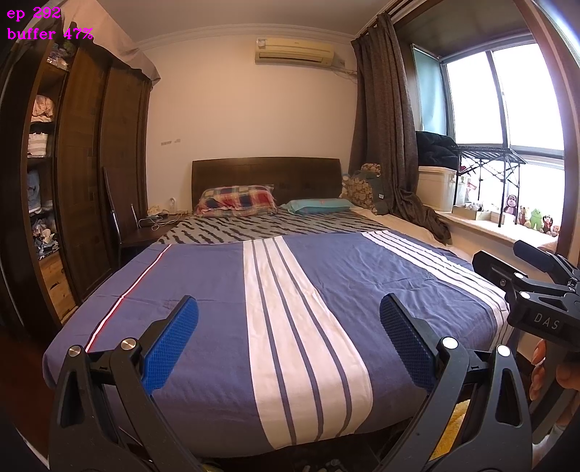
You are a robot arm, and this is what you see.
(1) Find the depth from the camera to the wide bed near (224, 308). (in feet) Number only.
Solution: 1.8
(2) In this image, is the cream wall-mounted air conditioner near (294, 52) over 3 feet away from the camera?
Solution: yep
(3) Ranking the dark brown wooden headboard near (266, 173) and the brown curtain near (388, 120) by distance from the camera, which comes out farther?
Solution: dark brown wooden headboard
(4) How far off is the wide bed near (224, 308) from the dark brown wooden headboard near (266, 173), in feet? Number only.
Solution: 5.7
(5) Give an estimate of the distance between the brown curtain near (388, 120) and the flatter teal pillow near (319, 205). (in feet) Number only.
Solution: 3.1
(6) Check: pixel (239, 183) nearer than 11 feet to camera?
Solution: yep
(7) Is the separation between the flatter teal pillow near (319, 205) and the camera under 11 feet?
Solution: yep
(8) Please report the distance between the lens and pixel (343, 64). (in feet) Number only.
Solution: 6.3
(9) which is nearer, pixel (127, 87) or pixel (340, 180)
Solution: pixel (127, 87)
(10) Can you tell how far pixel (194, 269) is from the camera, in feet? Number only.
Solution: 2.5
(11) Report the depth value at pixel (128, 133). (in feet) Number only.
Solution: 4.9
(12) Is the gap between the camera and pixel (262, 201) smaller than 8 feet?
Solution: yep
